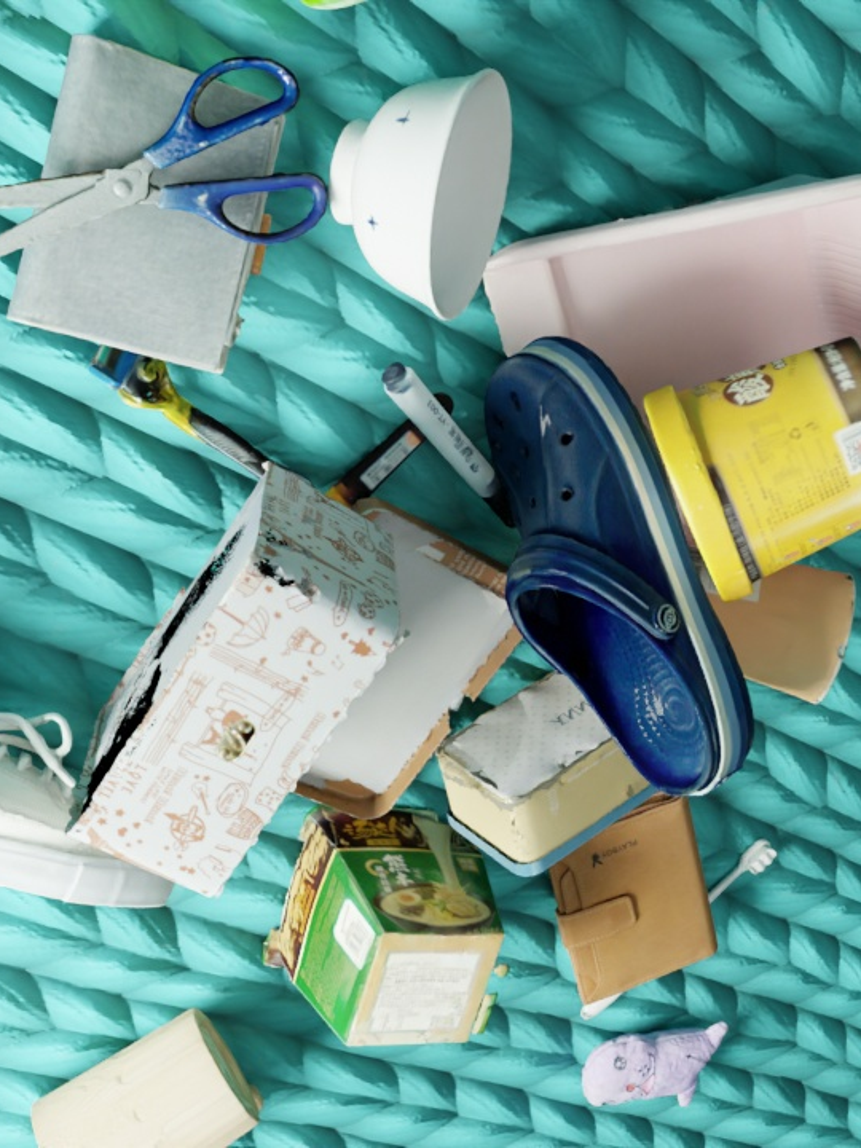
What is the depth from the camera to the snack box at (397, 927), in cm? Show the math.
Edge pixels: (267, 938), (503, 936)
Physical size across the line of sight: about 14.0 cm
Apparent size = sqrt((503 - 267)^2 + (938 - 936)^2) = 236 px
Focal length: about 1460 px
Distance from the camera = focal length * physical size / apparent size = 1460 * 14.0 / 236 = 86.6 cm
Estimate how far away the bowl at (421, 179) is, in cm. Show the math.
Edge pixels: (435, 79), (437, 318)
Physical size across the line of sight: about 11.5 cm
Apparent size = sqrt((437 - 435)^2 + (318 - 79)^2) = 239 px
Distance from the camera = focal length * physical size / apparent size = 1460 * 11.5 / 239 = 70.3 cm
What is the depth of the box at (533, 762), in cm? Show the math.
Edge pixels: (457, 832), (607, 728)
Physical size across the line of sight: about 10.7 cm
Apparent size = sqrt((607 - 457)^2 + (832 - 728)^2) = 183 px
Distance from the camera = focal length * physical size / apparent size = 1460 * 10.7 / 183 = 85.4 cm
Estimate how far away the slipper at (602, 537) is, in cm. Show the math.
Edge pixels: (515, 351), (686, 794)
Physical size across the line of sight: about 24.9 cm
Apparent size = sqrt((686 - 515)^2 + (794 - 351)^2) = 475 px
Distance from the camera = focal length * physical size / apparent size = 1460 * 24.9 / 475 = 76.5 cm
